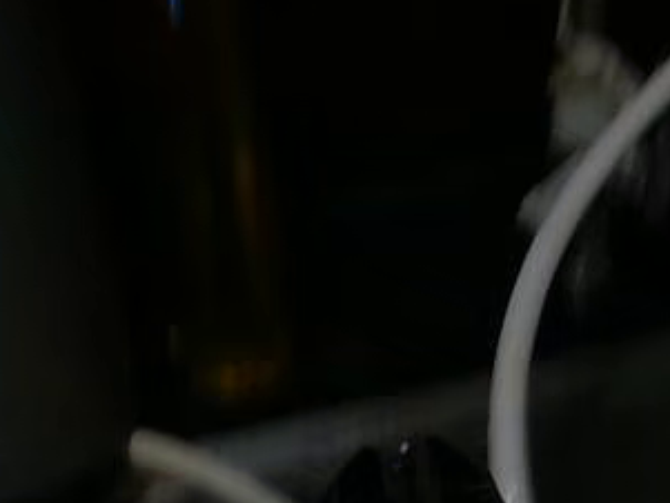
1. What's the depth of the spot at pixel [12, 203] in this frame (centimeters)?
30.5 centimeters
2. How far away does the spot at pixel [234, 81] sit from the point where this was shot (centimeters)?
36.0 centimeters
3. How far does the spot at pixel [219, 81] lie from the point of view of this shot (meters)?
0.358 meters
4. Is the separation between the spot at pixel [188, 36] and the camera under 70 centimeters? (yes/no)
yes
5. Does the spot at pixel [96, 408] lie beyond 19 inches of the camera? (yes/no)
no
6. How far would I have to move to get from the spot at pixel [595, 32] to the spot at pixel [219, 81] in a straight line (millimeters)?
193 millimeters
